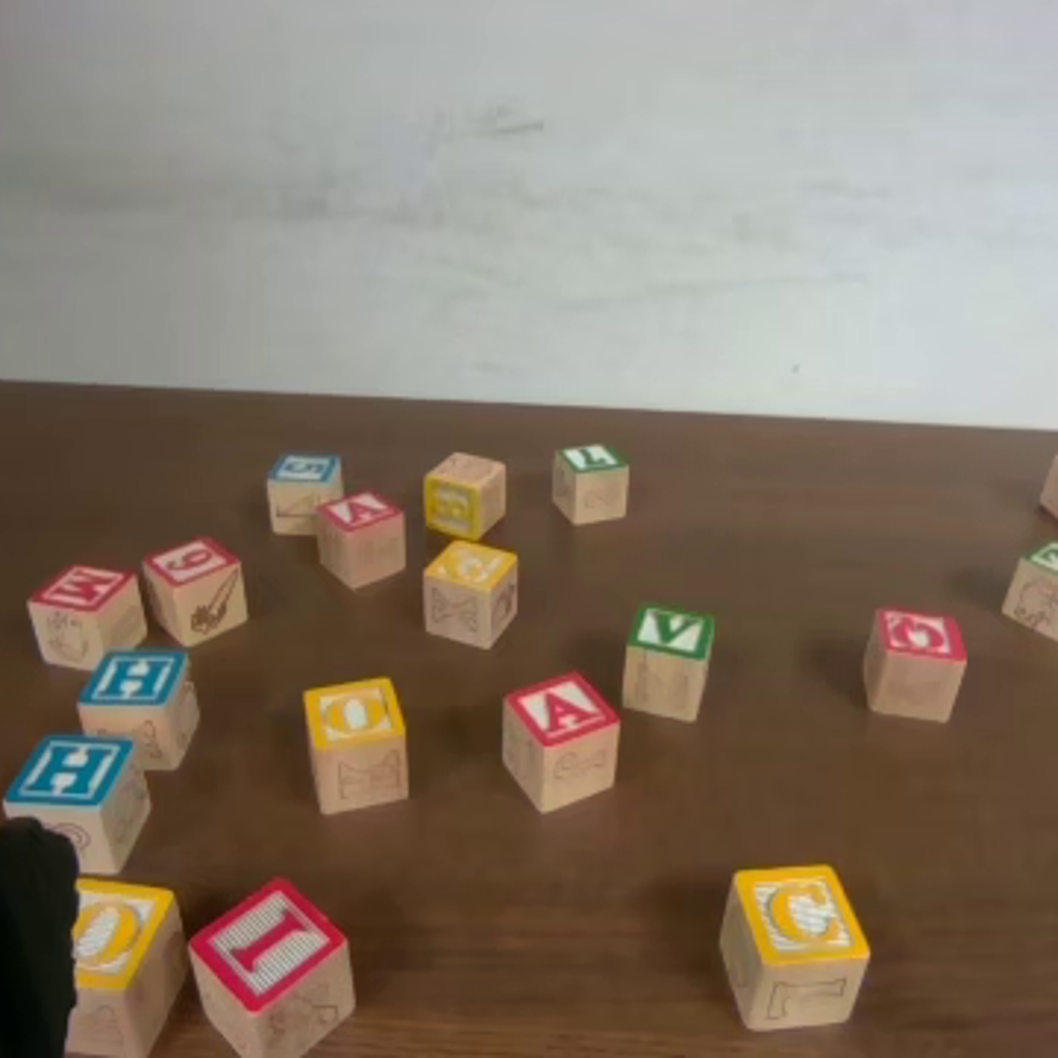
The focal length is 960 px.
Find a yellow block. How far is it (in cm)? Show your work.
Position in the image: (794, 906)
Opposite edges: (750, 919), (850, 911)
Apparent size = sqrt((850 - 750)**2 + (919 - 911)**2) = 100 px
True size ~ 2.8 cm
Depth = focal length * true size / apparent size = 960 * 2.8 / 100 = 26.9 cm
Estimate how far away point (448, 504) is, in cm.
47.5
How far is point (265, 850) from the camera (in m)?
0.306
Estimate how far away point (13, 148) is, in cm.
56.4
